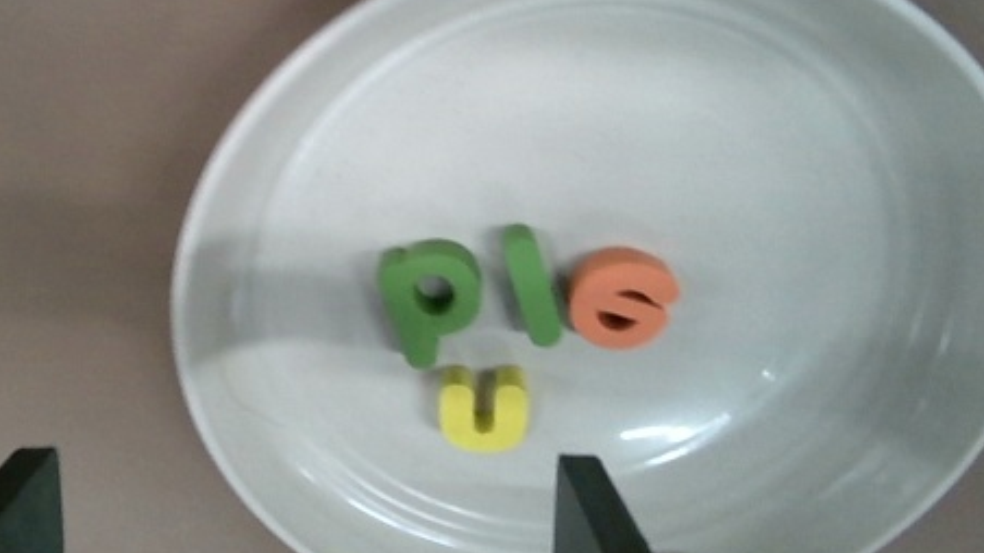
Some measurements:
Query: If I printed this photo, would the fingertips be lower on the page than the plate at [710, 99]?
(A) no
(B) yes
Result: (B)
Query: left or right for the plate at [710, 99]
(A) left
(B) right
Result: (B)
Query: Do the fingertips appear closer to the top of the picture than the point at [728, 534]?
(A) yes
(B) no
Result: (A)
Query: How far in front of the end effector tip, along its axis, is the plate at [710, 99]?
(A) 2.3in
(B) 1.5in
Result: (B)
